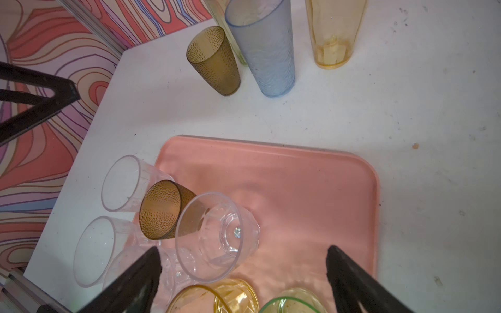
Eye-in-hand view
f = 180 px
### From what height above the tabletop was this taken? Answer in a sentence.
The lens's height over the tabletop is 26.4cm.

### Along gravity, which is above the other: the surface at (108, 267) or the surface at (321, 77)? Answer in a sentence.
Of the surface at (108, 267) and the surface at (321, 77), the surface at (108, 267) is higher.

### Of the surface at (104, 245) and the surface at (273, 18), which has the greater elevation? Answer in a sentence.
The one that's higher is the surface at (273, 18).

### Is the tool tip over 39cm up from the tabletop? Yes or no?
No.

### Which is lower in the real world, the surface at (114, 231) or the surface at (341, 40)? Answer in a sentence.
The one that's lower is the surface at (341, 40).

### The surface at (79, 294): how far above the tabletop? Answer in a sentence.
The surface at (79, 294) is 0.0cm above the tabletop.

